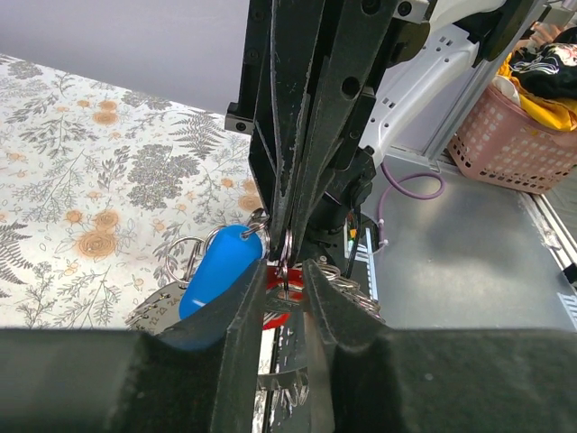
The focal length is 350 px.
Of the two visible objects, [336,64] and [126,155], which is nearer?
[336,64]

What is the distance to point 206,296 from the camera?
13.8 centimetres

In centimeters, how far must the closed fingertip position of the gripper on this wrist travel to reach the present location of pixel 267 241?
1.2

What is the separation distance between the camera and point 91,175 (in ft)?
1.65

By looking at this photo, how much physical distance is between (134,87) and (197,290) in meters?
0.73

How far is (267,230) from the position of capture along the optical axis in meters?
0.16

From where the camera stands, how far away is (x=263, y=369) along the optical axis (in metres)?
0.38

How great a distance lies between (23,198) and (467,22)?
59.9 centimetres

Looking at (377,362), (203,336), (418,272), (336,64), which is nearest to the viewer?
(377,362)

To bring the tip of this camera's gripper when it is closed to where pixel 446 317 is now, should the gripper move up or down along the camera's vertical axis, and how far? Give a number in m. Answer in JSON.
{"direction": "down", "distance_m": 0.117}

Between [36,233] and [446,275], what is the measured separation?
0.57 meters

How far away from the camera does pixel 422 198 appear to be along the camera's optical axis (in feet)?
2.22

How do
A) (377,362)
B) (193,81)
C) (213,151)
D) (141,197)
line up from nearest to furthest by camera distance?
1. (377,362)
2. (141,197)
3. (213,151)
4. (193,81)

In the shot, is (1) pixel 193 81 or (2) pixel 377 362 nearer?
(2) pixel 377 362

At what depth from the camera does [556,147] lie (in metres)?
0.69

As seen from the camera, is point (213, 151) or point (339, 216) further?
point (213, 151)

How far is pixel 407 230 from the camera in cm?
60.1

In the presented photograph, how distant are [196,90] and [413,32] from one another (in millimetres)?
642

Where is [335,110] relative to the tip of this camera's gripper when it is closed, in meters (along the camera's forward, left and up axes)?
(0.002, -0.023, 0.066)

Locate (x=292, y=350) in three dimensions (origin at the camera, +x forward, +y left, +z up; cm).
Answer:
(40.0, -0.2, -14.8)

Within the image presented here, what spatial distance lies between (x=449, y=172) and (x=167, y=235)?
0.62 metres

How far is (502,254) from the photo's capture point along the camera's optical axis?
0.62 metres

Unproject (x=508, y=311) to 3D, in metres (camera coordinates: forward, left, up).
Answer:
(0.530, -0.332, -0.138)

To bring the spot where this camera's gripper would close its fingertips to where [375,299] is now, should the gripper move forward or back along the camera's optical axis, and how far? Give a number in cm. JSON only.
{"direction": "forward", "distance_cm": 32.9}

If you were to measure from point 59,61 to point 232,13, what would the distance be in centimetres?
38.4

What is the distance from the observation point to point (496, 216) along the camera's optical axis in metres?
0.70

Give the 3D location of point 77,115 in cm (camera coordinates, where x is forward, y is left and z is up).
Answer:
(58.7, 36.1, 17.8)
